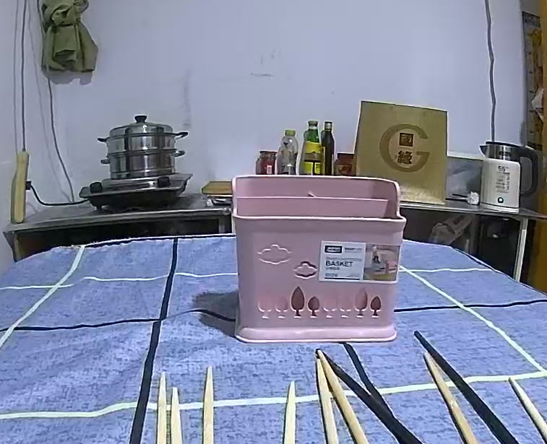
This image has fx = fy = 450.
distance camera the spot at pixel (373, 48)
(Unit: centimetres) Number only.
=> 173.7
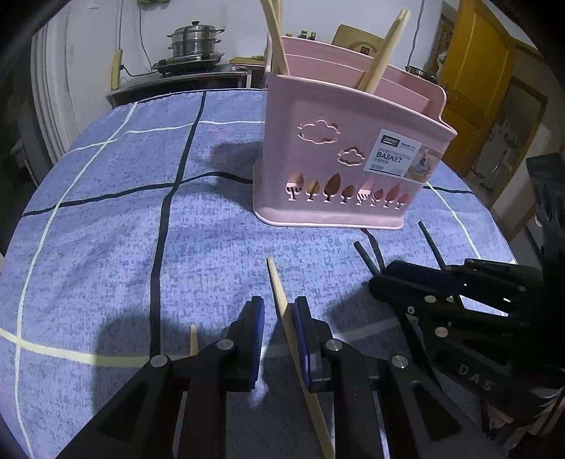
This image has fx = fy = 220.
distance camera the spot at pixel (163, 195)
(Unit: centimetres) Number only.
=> 16.6
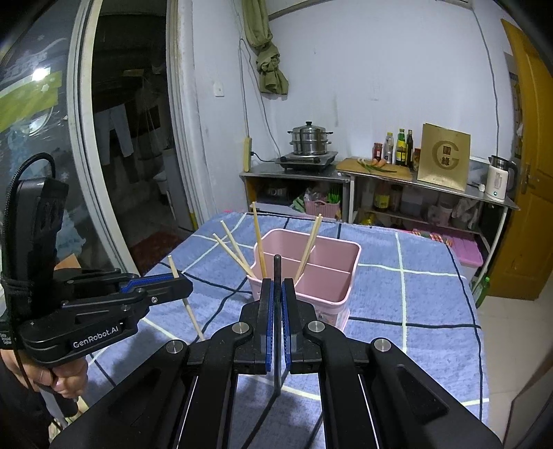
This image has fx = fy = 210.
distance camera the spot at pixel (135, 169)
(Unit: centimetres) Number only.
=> 276.9
